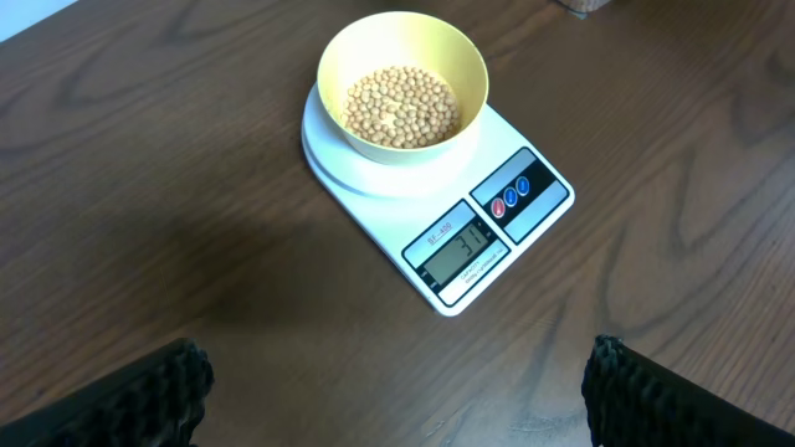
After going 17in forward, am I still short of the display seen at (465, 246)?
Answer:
no
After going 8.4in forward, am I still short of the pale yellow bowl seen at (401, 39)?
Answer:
yes
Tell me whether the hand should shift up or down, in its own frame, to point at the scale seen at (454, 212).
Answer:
down
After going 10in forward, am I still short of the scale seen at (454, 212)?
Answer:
no
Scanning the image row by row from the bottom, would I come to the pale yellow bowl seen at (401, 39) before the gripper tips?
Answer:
no
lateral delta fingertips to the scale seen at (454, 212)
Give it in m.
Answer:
right by 0.041m
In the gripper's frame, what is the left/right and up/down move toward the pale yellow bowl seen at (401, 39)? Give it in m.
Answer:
right by 0.001m, up by 0.064m
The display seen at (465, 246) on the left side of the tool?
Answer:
no
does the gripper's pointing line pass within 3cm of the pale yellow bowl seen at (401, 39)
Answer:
no
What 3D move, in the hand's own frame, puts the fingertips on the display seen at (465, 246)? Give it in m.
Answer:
right by 0.049m, down by 0.077m, forward by 0.196m
